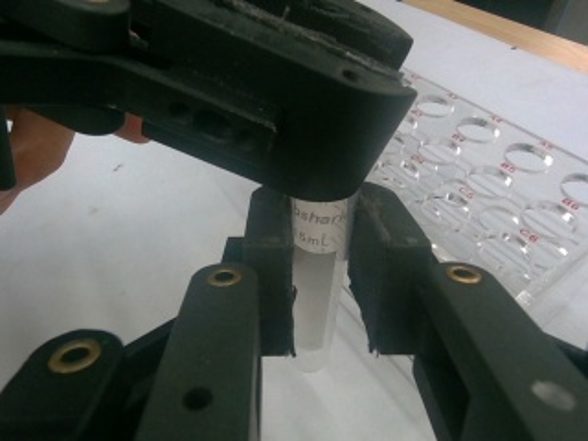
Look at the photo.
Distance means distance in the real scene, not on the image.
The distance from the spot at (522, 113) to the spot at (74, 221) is 0.32 m.
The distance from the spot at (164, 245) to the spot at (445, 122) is 0.16 m.
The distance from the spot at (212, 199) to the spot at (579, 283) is 0.20 m.
